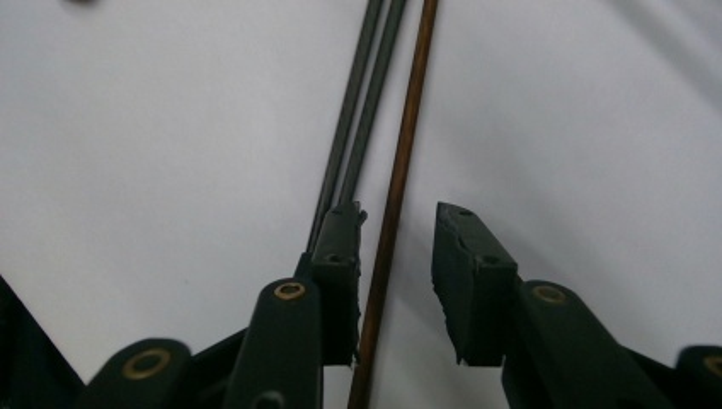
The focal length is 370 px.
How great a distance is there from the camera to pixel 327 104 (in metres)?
0.131

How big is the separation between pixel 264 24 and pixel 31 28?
93 millimetres

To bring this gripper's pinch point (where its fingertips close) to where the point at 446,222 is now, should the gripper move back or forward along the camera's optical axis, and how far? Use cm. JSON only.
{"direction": "back", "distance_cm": 2.5}

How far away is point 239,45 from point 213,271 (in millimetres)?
82

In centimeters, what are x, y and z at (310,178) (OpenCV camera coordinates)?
(-1.7, -0.9, 12.9)

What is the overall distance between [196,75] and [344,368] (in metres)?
0.117

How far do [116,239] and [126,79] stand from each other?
0.196 ft

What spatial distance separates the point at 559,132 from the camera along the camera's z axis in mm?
123

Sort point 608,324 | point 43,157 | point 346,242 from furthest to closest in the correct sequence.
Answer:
point 43,157 > point 608,324 > point 346,242

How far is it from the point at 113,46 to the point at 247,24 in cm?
5.3

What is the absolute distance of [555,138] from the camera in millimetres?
123

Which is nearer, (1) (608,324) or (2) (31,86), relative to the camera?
(1) (608,324)

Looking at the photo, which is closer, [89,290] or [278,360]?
[278,360]

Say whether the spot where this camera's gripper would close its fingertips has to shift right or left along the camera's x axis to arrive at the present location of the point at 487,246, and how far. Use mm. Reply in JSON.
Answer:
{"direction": "right", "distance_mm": 17}

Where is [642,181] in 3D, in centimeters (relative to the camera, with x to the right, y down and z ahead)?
(9.1, -0.7, 11.9)

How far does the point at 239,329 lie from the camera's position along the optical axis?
4.87 inches

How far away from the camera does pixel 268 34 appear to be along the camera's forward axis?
0.442 feet

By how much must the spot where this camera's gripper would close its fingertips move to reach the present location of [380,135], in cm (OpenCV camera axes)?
(-0.2, -3.0, 1.6)

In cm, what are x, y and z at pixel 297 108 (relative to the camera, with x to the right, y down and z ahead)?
(-2.3, -3.4, 13.1)

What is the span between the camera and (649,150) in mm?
120

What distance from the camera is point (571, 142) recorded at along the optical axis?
12.2 centimetres

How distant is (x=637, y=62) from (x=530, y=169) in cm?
5.1

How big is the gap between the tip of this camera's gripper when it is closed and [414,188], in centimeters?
2.0

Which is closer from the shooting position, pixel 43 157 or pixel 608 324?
pixel 608 324

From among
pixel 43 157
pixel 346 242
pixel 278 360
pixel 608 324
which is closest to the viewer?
pixel 278 360

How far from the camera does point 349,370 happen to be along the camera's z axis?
0.122m

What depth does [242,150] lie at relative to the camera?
132mm
